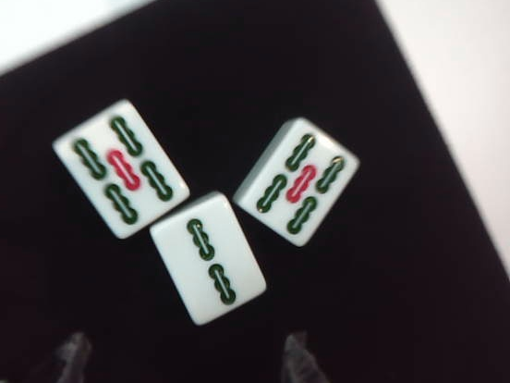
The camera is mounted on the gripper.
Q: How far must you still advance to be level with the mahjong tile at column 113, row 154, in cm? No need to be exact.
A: 8 centimetres.
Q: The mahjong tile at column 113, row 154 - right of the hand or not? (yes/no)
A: No.
